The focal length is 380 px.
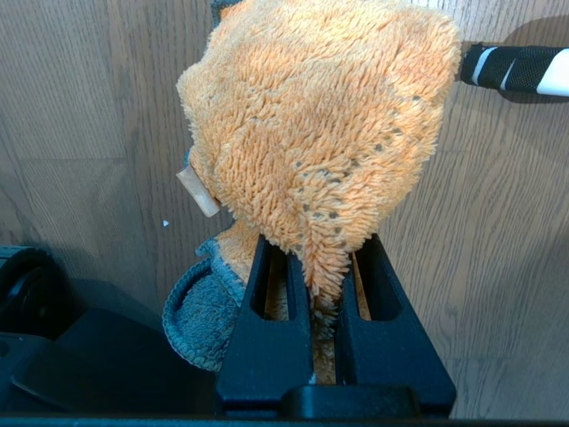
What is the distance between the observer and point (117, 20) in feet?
1.190

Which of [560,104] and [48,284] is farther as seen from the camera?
[48,284]

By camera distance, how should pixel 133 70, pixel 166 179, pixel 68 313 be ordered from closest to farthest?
pixel 133 70 → pixel 166 179 → pixel 68 313

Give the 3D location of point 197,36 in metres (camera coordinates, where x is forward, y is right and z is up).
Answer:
(0.367, -0.085, 0.171)

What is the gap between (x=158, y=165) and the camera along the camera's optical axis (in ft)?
1.395

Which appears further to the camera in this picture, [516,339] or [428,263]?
[516,339]

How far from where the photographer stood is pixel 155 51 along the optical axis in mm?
374

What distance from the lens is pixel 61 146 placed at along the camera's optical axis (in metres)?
0.419

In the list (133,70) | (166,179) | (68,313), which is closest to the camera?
(133,70)

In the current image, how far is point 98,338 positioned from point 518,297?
0.535 m

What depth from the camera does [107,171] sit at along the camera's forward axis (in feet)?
1.411

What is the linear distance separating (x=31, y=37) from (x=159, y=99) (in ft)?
0.438

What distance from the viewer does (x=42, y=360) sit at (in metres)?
0.329

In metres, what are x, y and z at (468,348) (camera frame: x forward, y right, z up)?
(0.531, 0.257, -0.189)

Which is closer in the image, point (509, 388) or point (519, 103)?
point (519, 103)

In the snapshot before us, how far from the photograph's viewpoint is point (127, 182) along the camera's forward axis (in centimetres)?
43.6

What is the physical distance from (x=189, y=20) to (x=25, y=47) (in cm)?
16.9

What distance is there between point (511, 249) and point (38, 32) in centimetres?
56.9

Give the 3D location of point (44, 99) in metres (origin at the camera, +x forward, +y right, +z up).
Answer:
(0.397, -0.252, 0.120)

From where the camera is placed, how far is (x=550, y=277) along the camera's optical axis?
1.572 feet

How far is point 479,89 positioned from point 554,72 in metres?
0.113

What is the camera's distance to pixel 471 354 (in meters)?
0.537

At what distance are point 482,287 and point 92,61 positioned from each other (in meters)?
0.520
